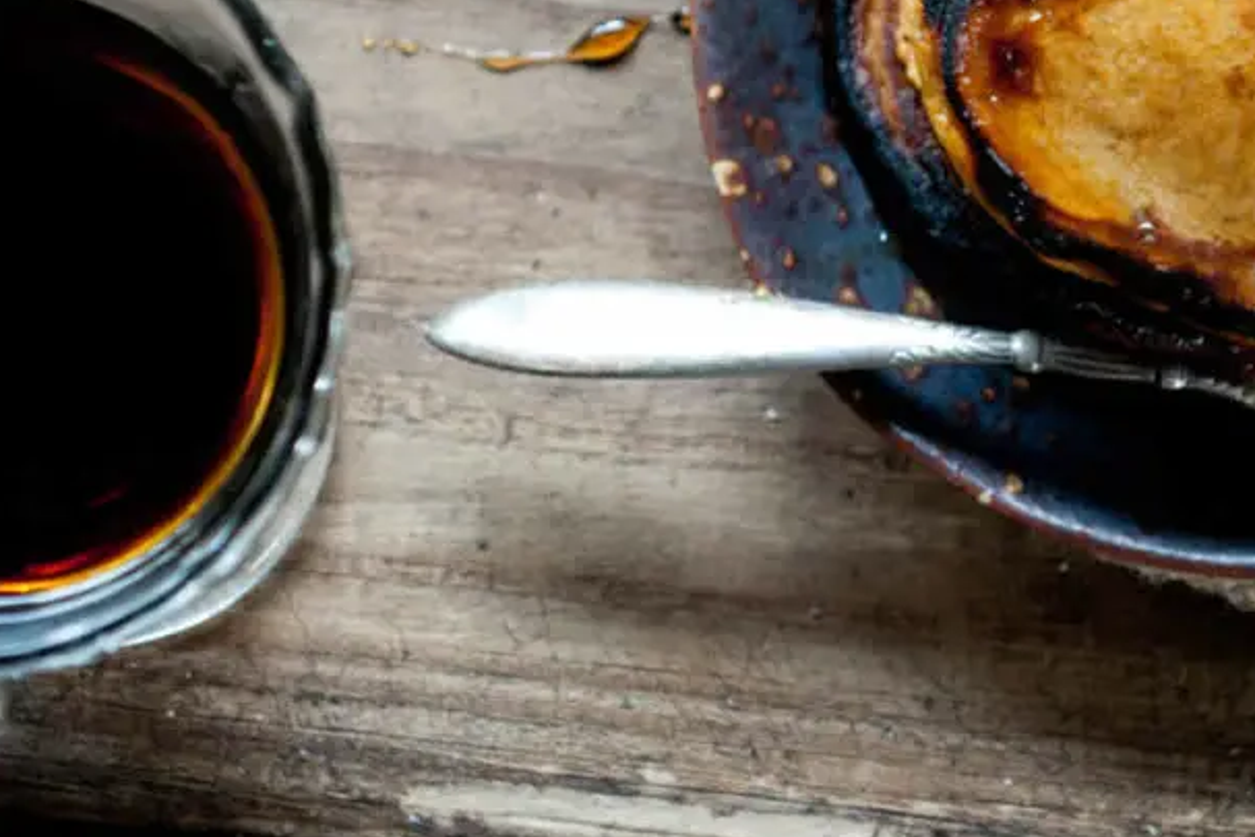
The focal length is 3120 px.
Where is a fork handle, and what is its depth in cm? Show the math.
Pixel: (706, 335)
Edge pixels: (431, 327), (1045, 348)
Size in the image = sqrt((1045 - 431)^2 + (348 - 327)^2) = 614 px
True size ≈ 8.0 cm
Distance = focal length * true size / size in the image = 3120 * 8.0 / 614 = 40.7 cm
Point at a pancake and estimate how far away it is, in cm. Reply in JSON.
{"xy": [1222, 7], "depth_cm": 37.7}
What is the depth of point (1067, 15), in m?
0.380
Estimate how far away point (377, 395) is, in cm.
44.2
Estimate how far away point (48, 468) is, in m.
0.396
